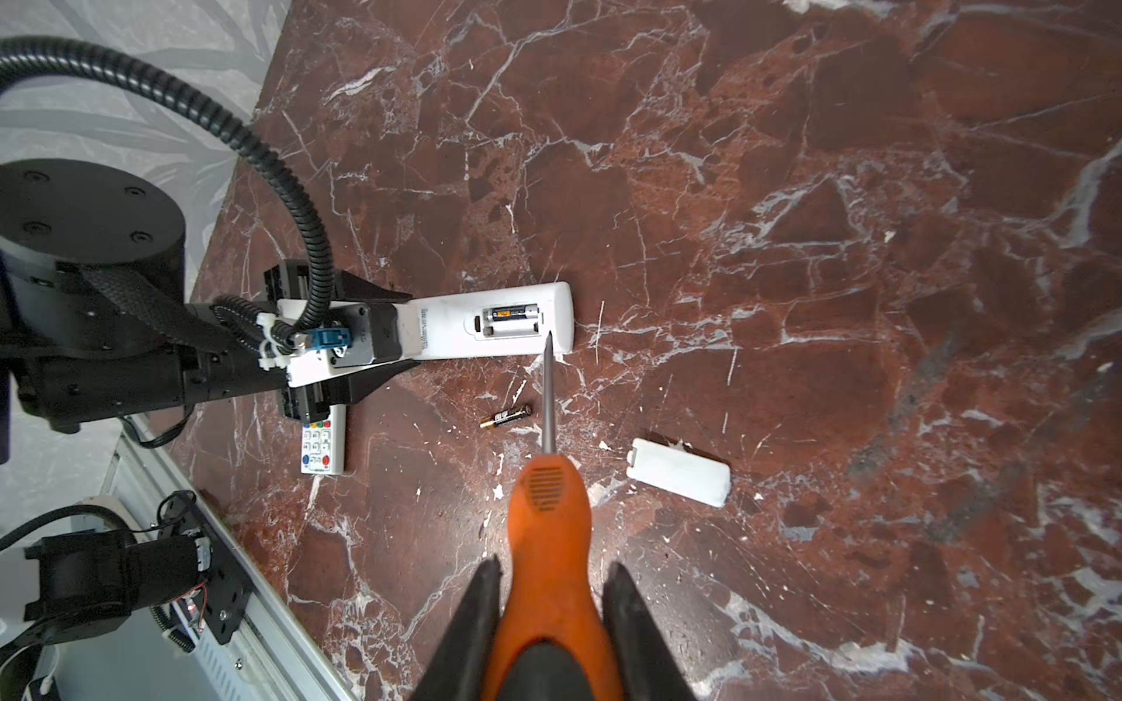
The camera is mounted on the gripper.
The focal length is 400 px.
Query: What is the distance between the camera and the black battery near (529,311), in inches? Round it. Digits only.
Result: 12
